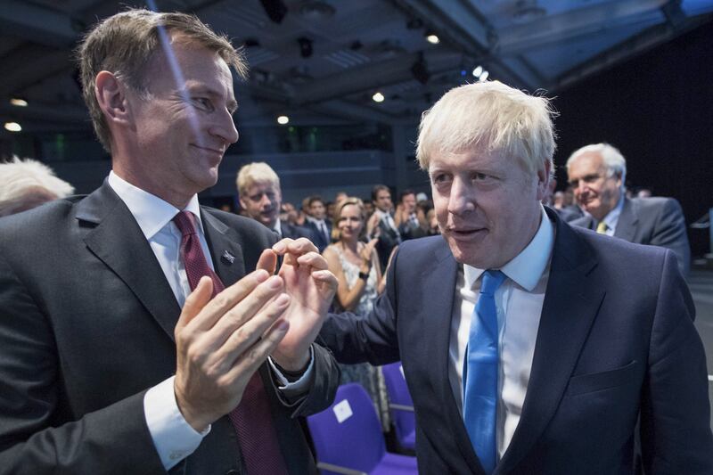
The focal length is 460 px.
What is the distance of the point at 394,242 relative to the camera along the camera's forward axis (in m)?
5.49

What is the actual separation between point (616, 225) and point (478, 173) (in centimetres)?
256

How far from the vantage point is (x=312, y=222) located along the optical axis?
737 cm

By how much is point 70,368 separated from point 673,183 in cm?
1186

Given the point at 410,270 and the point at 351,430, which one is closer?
the point at 410,270

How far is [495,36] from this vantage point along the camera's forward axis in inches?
356

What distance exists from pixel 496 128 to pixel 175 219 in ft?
2.49

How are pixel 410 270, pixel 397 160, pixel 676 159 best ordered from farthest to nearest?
pixel 397 160
pixel 676 159
pixel 410 270

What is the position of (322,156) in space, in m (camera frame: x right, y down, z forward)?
(-1.15, -2.71, 15.28)

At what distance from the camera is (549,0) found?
809cm

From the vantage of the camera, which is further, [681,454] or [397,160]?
[397,160]

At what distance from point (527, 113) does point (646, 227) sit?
8.00 feet

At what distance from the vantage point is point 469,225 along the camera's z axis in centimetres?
108

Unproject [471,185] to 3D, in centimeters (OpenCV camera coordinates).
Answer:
(27, -12, 107)

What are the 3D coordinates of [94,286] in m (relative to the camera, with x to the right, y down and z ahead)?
(-0.50, 0.09, 0.88)

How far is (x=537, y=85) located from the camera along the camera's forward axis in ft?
40.1

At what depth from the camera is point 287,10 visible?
267 inches

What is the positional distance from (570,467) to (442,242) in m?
0.65

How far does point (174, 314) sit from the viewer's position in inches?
35.9

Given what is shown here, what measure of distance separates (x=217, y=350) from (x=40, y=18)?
7.85 m

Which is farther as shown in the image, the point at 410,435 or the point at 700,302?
the point at 700,302

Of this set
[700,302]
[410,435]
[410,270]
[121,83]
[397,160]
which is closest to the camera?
[121,83]

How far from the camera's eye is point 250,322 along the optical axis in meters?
0.71
